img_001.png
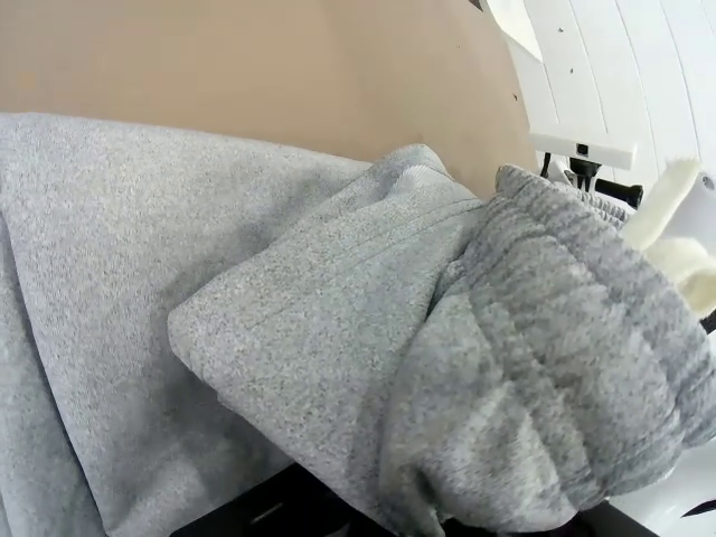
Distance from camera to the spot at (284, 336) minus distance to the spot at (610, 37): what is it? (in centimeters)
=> Depth difference is -105.6cm.
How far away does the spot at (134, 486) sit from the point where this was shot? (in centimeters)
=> The spot at (134, 486) sits about 11.1cm away.
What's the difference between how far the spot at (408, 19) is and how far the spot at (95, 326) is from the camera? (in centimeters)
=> That's about 18.9cm.
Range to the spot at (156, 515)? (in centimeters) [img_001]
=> Estimated at 11.5cm.
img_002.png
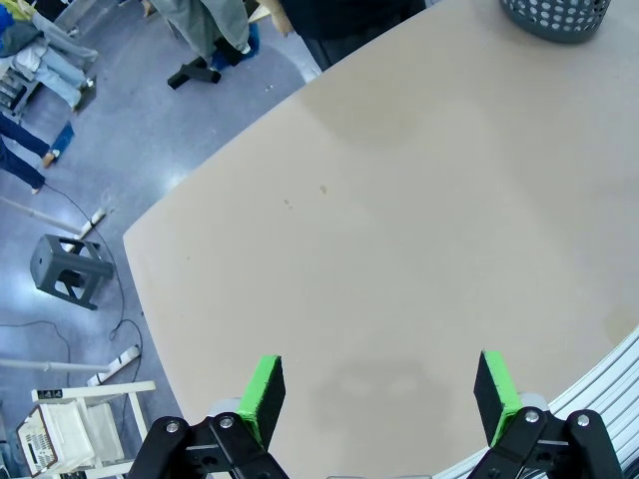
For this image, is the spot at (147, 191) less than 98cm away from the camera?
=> Nope
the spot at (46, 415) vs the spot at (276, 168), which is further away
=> Probably the spot at (46, 415).
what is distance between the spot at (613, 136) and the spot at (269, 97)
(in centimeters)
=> 161.8cm
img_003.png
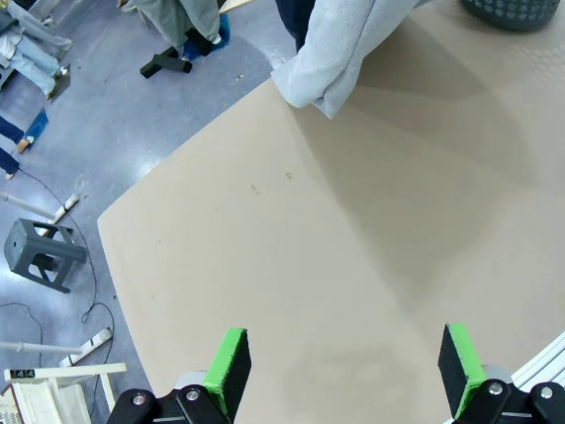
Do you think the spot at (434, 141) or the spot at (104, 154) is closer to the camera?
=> The spot at (434, 141), it seems.
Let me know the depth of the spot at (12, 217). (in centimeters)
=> It's roughly 232.0cm from the lens.
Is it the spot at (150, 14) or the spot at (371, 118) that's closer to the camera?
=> I'd say the spot at (371, 118).
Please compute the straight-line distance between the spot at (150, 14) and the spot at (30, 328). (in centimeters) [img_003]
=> That's roughly 215.4cm.
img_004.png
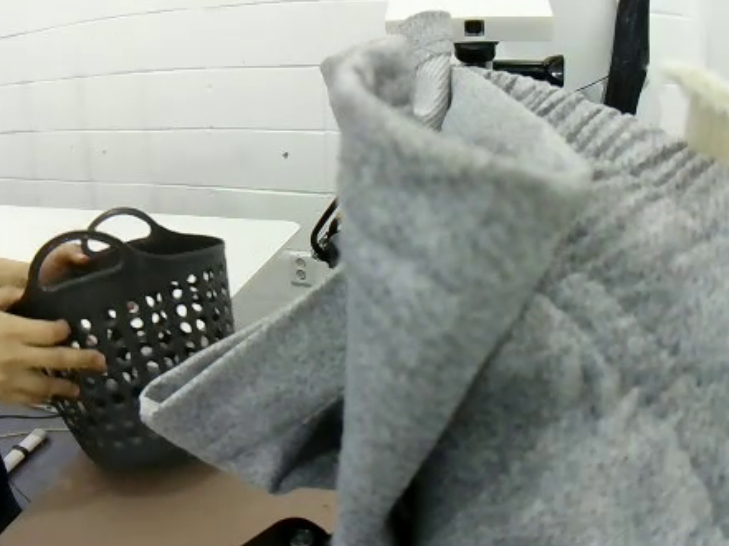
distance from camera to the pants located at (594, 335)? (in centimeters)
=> It's roughly 7.1cm from the lens.
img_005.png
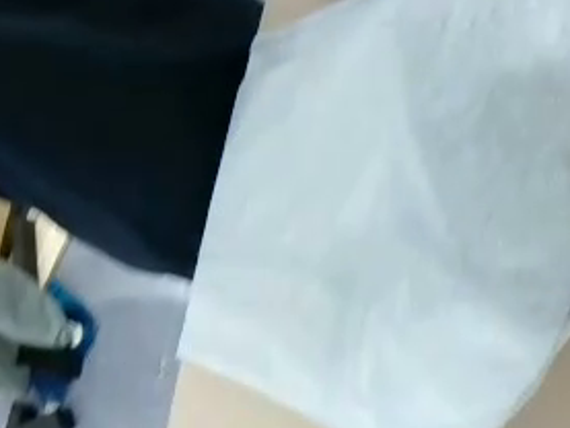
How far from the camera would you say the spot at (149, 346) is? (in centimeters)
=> 190.8cm, roughly.
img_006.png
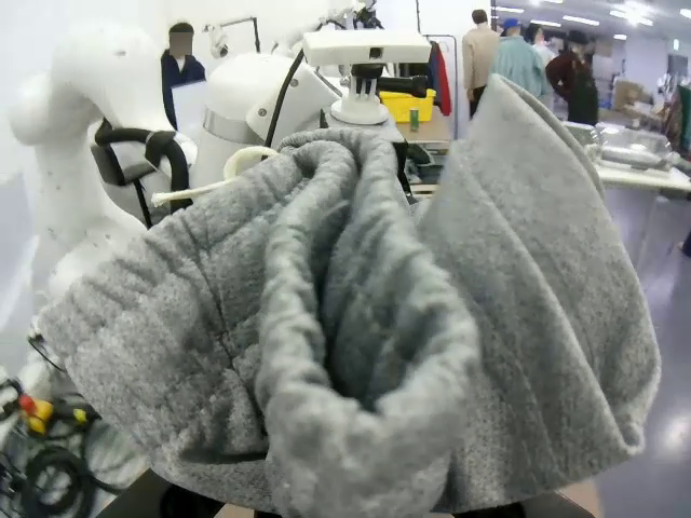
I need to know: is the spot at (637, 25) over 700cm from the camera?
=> Nope
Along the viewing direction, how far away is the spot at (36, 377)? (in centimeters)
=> Maybe 76.7cm.
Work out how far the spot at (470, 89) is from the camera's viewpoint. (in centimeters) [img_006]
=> 357.8cm or so.
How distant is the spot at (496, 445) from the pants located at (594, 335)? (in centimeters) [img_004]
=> Best guess: 1.9cm.
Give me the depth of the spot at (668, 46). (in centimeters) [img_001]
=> Roughly 102.1cm.
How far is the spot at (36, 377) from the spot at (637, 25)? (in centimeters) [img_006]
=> roughly 647.9cm
